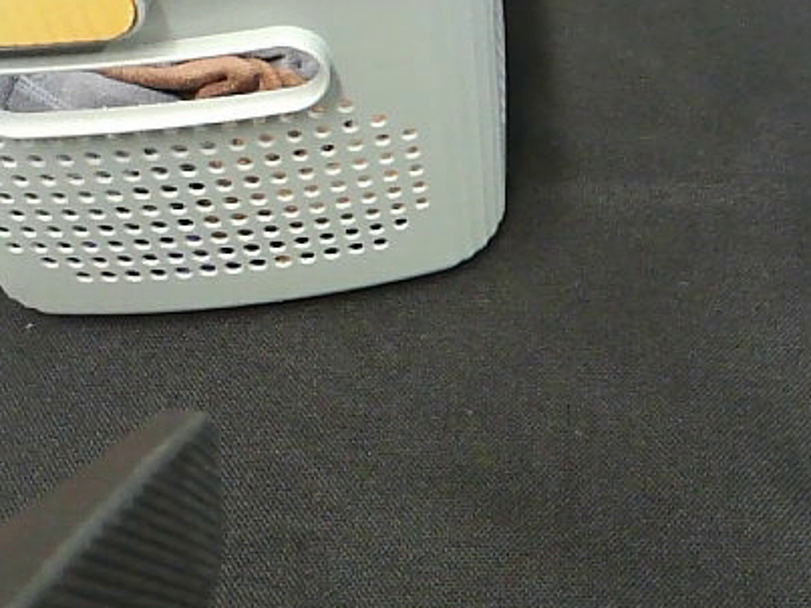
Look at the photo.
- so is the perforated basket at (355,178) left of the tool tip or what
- Yes.
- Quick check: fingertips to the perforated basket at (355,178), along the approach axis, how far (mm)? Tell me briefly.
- 267mm forward.
